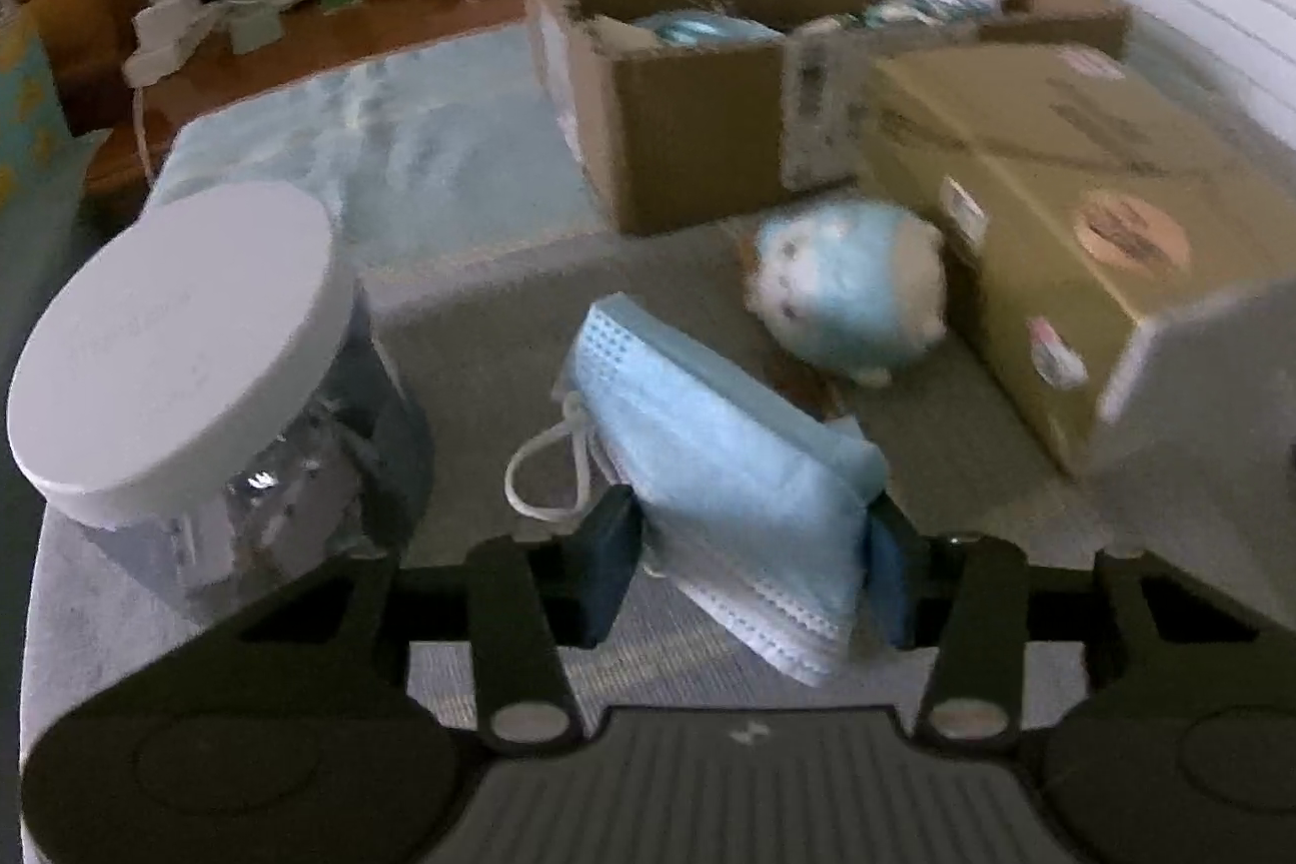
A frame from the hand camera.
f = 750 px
After a quarter turn to the right, which edge would the white lid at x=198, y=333 be closer to, the bottom or top? -> top
Pulling the white lid to centre it in the picture: is the leading edge its right or left side? -> right
